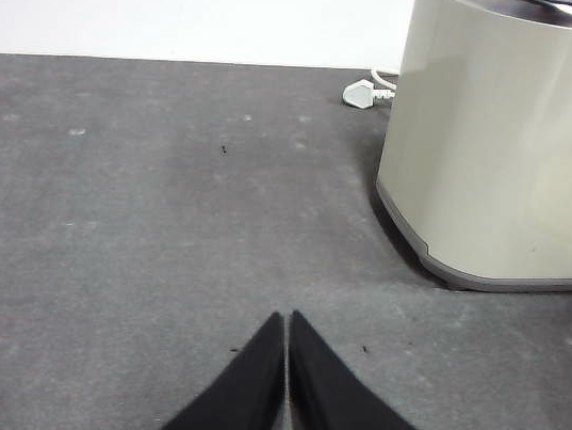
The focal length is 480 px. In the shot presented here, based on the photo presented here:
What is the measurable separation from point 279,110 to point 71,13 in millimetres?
318

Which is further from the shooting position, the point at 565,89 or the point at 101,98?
the point at 101,98

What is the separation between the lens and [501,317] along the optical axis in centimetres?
30.9

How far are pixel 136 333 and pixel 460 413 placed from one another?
17.8cm

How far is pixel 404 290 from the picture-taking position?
322mm

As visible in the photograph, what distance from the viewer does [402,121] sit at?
0.344m

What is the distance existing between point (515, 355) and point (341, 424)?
24.9cm

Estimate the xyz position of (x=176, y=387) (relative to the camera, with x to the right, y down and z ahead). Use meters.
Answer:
(-0.056, 0.088, 0.249)

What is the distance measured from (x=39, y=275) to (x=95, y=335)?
0.067 metres

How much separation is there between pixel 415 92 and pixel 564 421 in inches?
8.16

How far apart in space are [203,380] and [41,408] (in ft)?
0.253

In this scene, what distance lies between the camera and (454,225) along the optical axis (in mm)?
294

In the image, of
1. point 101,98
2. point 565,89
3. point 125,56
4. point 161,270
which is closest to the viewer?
point 565,89

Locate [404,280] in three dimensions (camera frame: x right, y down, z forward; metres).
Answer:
(0.081, 0.045, 0.332)

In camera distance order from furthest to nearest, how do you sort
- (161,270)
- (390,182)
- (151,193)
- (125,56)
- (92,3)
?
(125,56)
(92,3)
(151,193)
(390,182)
(161,270)

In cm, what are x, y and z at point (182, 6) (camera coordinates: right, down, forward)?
(-14.1, -28.4, 66.1)

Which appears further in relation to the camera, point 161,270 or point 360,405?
point 161,270

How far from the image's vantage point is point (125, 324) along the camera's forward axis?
280 millimetres

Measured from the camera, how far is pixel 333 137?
1.719 feet

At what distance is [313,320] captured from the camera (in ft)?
0.963

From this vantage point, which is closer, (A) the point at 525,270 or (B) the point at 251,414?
(B) the point at 251,414

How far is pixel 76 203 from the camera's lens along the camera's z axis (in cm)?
37.9

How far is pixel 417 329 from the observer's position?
0.965 feet
